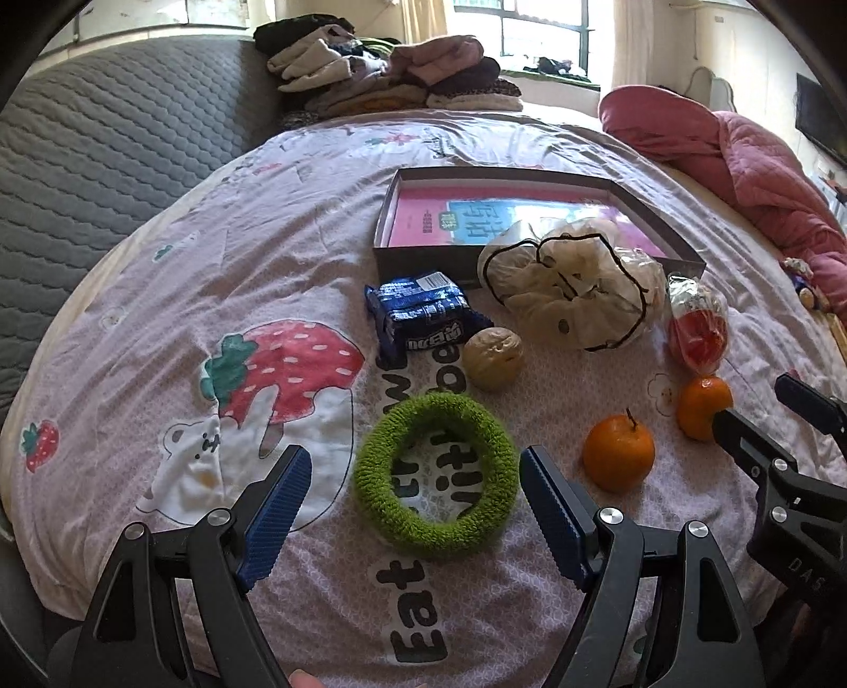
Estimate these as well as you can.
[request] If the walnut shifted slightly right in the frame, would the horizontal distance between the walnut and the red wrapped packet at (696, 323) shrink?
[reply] yes
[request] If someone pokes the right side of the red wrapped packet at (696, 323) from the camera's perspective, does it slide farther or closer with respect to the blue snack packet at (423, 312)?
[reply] closer
